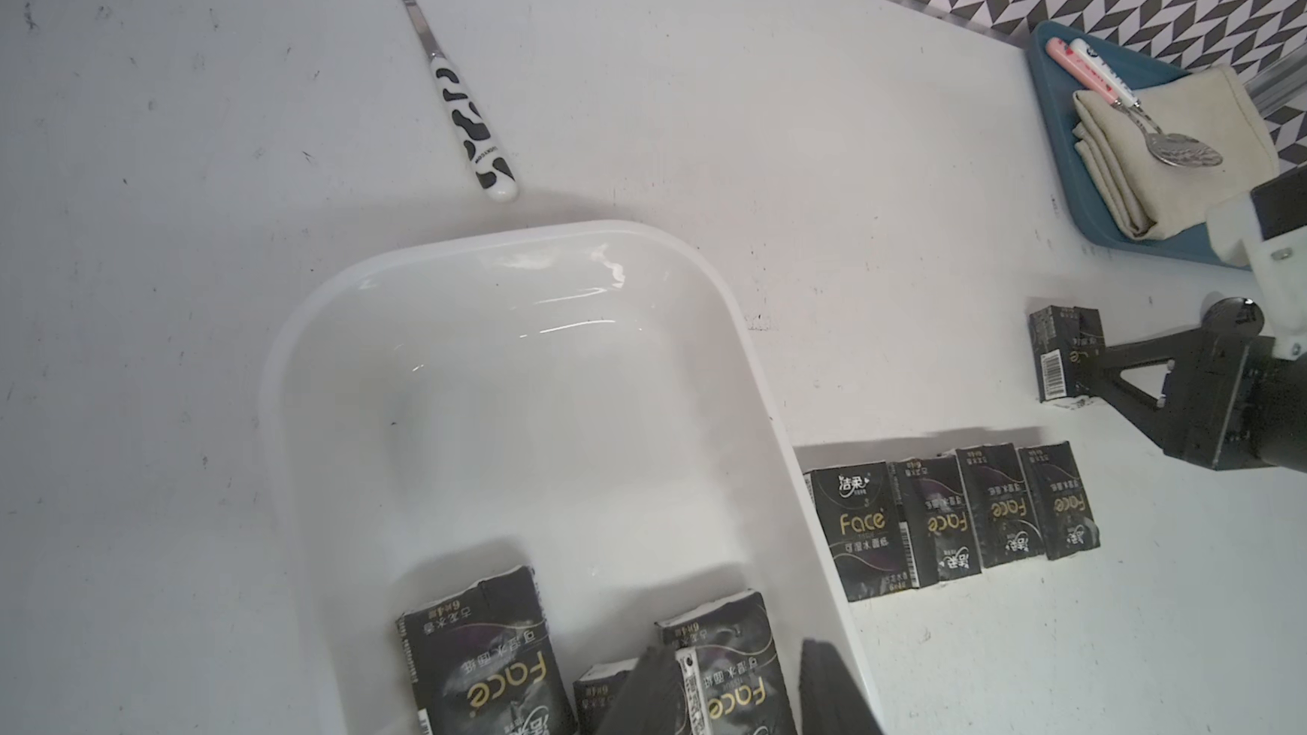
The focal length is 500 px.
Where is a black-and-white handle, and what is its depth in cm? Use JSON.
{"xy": [488, 161], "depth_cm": 26.4}
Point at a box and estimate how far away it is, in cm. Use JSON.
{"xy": [1050, 468], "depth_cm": 32.0}
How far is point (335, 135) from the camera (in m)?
0.251
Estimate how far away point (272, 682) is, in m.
0.188
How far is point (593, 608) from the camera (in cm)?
22.9
